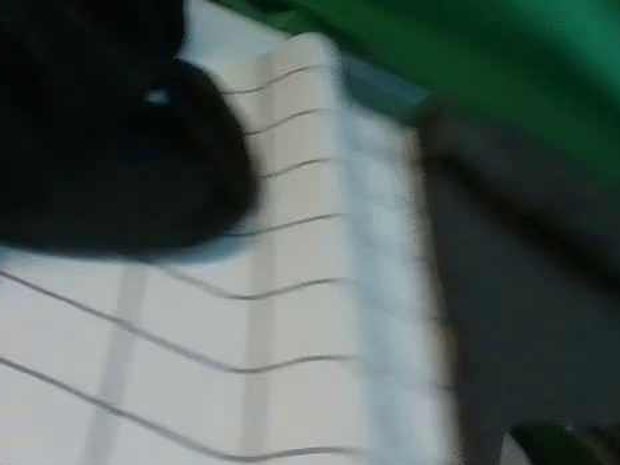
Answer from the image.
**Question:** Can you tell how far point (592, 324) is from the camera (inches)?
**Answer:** 19.3 inches.

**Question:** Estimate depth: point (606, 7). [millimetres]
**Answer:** 639 millimetres, roughly.

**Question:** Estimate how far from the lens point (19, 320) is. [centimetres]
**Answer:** About 34.9 centimetres.

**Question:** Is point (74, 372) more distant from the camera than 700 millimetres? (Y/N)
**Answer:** N

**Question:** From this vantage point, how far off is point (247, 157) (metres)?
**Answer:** Around 0.442 metres.

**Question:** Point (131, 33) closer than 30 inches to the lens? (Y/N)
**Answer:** Y

